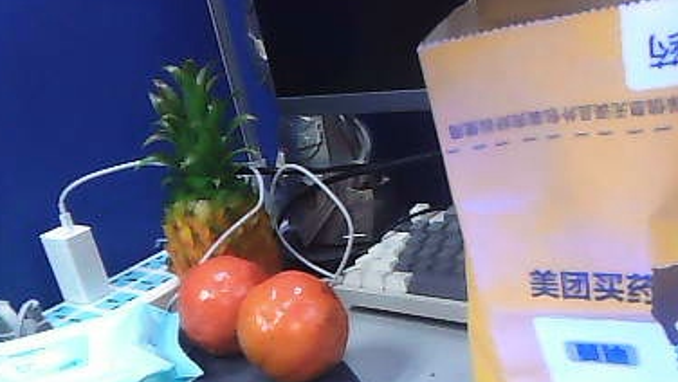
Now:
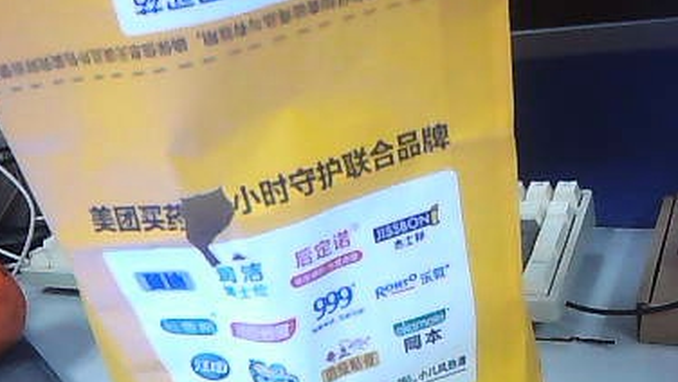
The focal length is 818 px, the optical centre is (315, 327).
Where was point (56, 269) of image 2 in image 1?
[368, 289]
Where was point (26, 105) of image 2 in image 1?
[485, 163]
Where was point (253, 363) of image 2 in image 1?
out of view
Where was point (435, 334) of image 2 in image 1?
out of view
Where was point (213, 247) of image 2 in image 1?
out of view
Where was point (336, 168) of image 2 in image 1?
out of view
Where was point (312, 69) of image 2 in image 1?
out of view
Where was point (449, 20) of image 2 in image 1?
out of view
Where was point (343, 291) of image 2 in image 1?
out of view
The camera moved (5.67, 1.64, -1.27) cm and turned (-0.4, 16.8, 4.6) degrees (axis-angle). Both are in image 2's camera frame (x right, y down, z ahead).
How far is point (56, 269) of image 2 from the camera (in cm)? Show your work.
Same point in image 1: (368, 289)
Lens distortion: small
Corrected for the turn = (368, 289) rotated by (0.4, -16.8, -4.6) degrees = (121, 288)
Disparity in x = 121 - 56 = 65 px
Pixels from centre = 121 - 315 = -194 px
Depth = (focal length · move right - pixels from centre · move ahead) / disparity = (818 · 5.67 - (-194) · (-1.27)) / 65 = (4638.06 - 246.38) / 65 = 4391.68 / 65 = 67.6 cm
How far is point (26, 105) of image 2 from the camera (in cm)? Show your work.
Same point in image 1: (485, 163)
Lens distortion: small
Corrected for the turn = (485, 163) rotated by (0.4, -16.8, -4.6) degrees = (229, 156)
Disparity in x = 229 - 26 = 203 px
Pixels from centre = 229 - 315 = -86 px
Depth = (focal length · move right - pixels from centre · move ahead) / disparity = (818 · 5.67 - (-86) · (-1.27)) / 203 = (4638.06 - 109.22) / 203 = 4528.84 / 203 = 22.3 cm
